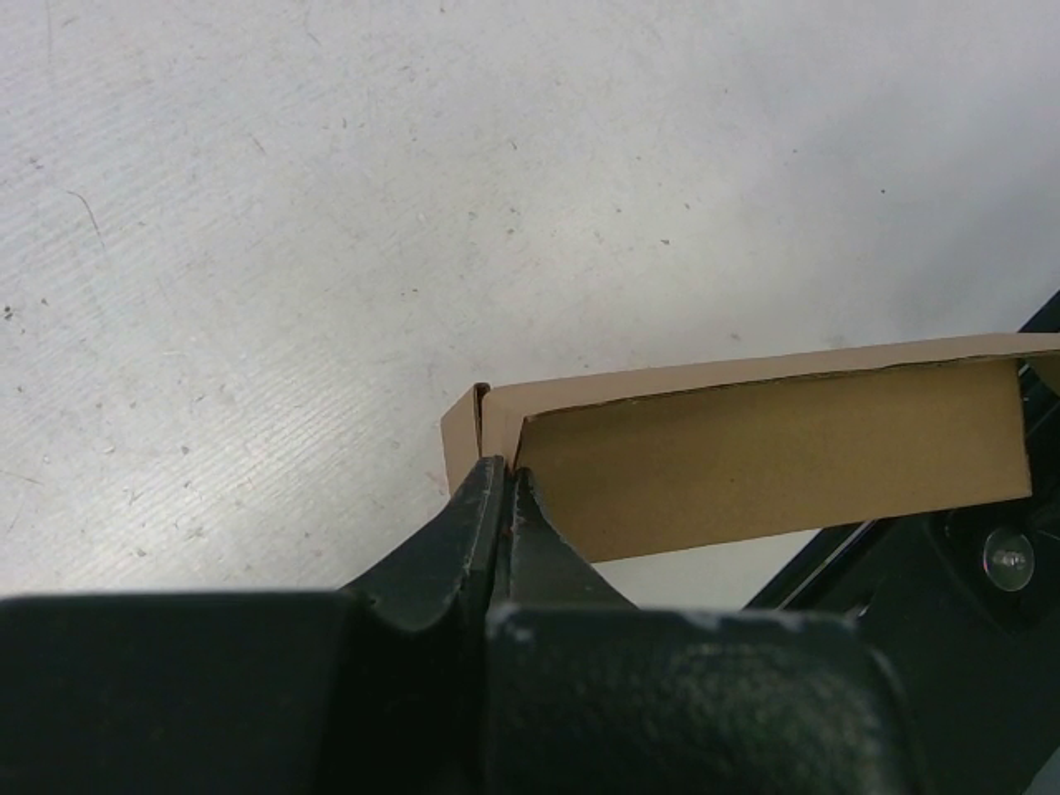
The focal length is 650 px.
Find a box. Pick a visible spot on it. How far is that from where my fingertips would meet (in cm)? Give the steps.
Where the fingertips would meet: at (504, 480), depth ≈ 14.9 cm
Box: at (664, 459), depth ≈ 18.2 cm
Forward = object depth − fingertip depth = 18.2 − 14.9 = 3.3 cm
Right of the fingertips ≈ 4.4 cm
Down from the fingertips ≈ -0.2 cm
Total distance = √(forward² + right² + down²) = √(3.3² + 4.4² + (-0.2)²) = 5.5 cm
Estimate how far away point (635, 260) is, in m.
0.29
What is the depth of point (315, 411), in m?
0.25
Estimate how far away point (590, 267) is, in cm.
28.5
